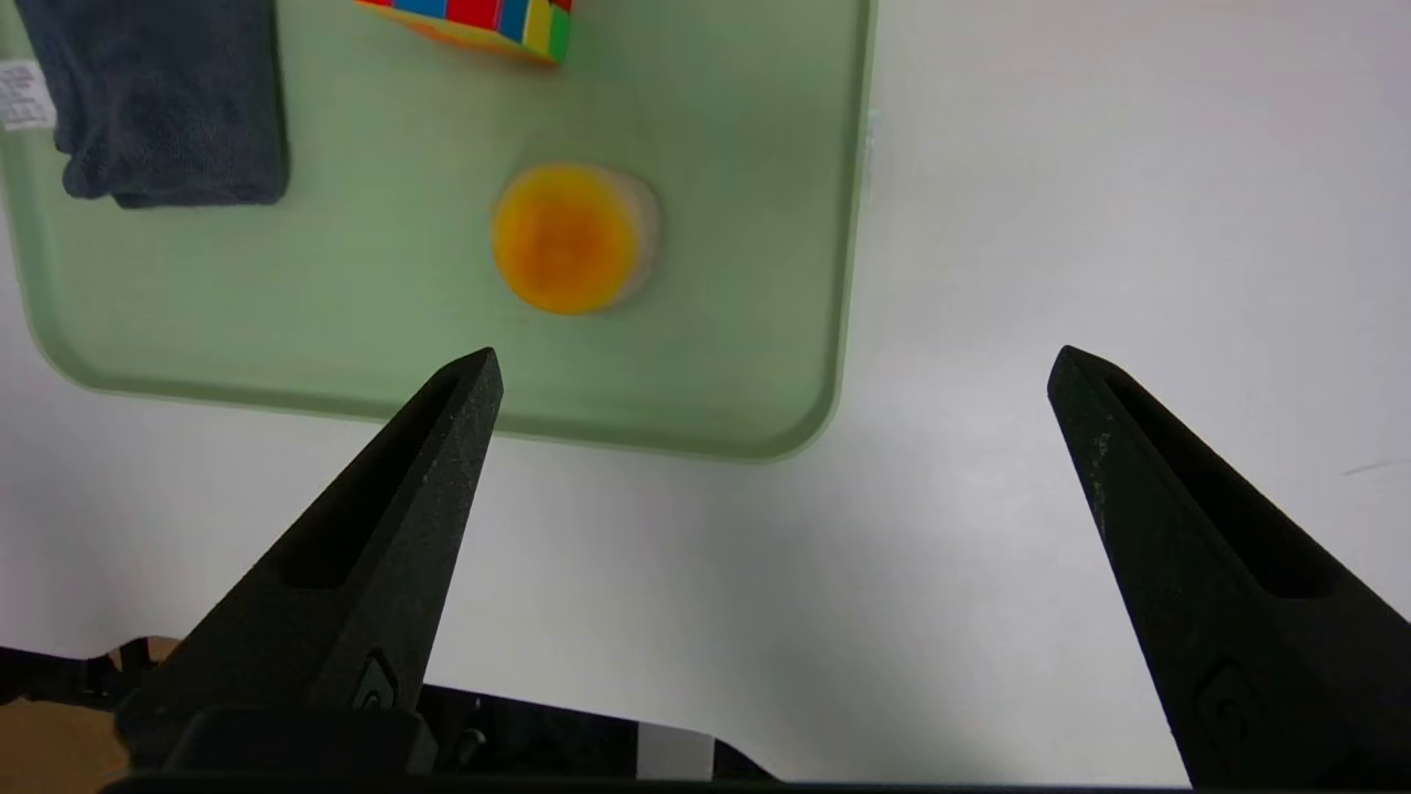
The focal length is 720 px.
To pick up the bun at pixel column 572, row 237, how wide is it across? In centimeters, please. About 6.3 centimeters across.
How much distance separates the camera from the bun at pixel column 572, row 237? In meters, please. It's 0.251 meters away.
